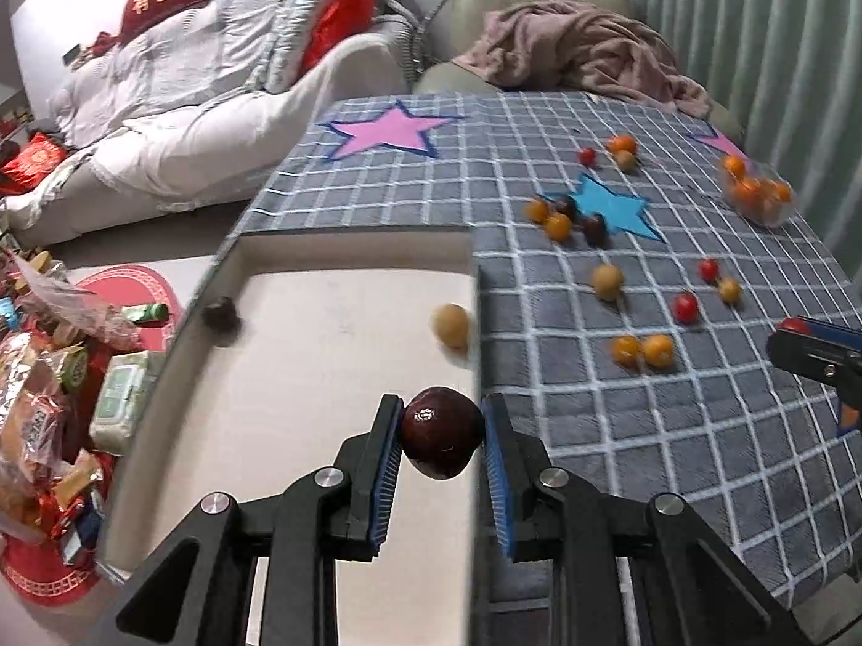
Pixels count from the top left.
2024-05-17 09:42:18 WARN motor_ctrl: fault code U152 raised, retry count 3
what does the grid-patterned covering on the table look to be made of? It looks like woven fabric.
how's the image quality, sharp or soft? a bit soft and grainy
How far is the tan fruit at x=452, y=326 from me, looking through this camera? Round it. About 24 centimetres.
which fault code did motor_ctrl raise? U152
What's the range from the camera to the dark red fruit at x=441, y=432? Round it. About 10 centimetres.
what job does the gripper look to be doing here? sorting small fruit into a tray
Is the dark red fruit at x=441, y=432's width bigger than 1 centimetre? Yes.
